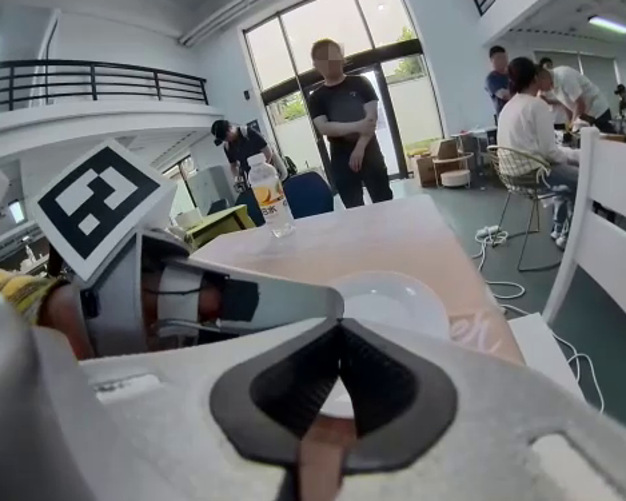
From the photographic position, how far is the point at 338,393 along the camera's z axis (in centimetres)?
13.5

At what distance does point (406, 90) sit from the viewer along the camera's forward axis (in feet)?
9.117

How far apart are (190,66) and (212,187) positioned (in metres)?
2.913

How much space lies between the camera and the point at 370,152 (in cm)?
110.4

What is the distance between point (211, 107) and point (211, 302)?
202.67 inches

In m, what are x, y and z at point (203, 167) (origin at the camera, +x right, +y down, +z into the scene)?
(-2.800, -1.970, 4.552)

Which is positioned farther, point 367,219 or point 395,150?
point 395,150

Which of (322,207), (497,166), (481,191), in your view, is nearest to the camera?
(497,166)

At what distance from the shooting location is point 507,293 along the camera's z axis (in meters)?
0.816

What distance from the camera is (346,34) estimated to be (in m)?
2.462

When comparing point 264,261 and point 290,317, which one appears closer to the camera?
point 290,317

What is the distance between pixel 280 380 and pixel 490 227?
6.225 ft

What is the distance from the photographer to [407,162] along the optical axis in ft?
11.000

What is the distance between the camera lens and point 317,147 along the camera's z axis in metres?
3.722

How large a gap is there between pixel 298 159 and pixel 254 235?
3884mm

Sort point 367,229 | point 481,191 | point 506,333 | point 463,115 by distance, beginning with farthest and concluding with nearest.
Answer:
point 463,115 > point 481,191 > point 367,229 > point 506,333

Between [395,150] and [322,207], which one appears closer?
[322,207]

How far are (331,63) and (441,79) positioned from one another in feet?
10.284

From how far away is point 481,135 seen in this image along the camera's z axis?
1.879m

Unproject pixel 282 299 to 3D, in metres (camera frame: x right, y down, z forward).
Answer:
(-0.018, 0.028, 0.116)

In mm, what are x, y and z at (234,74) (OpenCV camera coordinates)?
(-1835, -3652, 3256)

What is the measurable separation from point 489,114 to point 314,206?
3.741 meters

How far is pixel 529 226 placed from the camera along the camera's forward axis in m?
0.944
